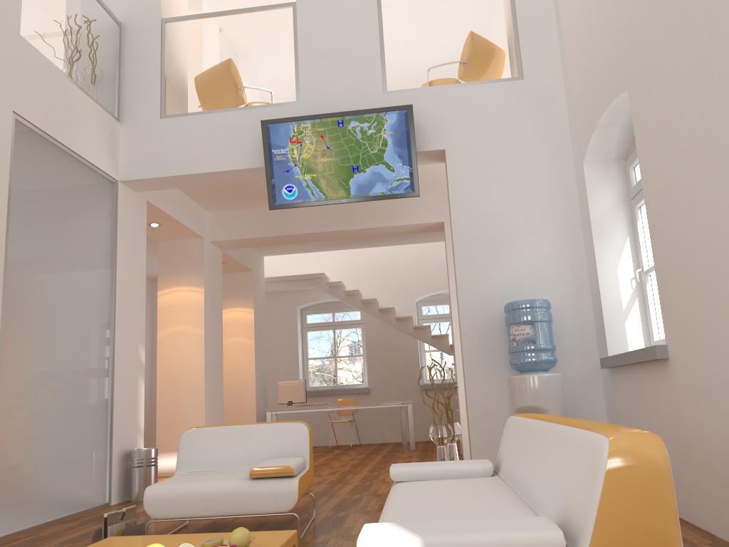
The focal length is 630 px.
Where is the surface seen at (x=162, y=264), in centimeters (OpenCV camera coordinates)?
(-266, -12, 831)

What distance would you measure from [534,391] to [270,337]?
26.2 feet

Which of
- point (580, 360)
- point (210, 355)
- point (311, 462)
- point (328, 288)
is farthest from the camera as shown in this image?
point (328, 288)

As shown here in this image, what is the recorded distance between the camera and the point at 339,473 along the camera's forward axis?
7.03 m

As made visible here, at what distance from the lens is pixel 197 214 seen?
815cm

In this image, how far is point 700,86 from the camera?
300cm

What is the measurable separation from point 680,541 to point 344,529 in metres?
2.71

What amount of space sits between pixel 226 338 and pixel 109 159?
4.84 meters

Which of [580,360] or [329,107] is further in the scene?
[329,107]

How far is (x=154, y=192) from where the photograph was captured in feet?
22.6

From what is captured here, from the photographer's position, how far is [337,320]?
14.2 metres

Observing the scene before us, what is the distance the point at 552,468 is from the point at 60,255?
172 inches

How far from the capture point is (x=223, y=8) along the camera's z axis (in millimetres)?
9381

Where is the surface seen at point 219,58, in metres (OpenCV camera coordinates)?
(-1.44, -2.14, 6.27)

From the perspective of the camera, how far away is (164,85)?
6275 mm

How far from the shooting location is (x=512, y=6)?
19.6 feet

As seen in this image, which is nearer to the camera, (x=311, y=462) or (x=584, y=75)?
(x=311, y=462)

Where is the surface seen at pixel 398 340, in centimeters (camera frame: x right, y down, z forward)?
(64, 127, 1190)

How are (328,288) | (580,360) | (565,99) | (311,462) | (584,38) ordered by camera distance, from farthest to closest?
(328,288)
(565,99)
(580,360)
(584,38)
(311,462)

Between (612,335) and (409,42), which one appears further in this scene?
(409,42)

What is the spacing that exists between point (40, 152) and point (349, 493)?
375 cm

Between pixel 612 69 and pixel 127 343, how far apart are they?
479 cm

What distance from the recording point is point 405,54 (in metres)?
6.04
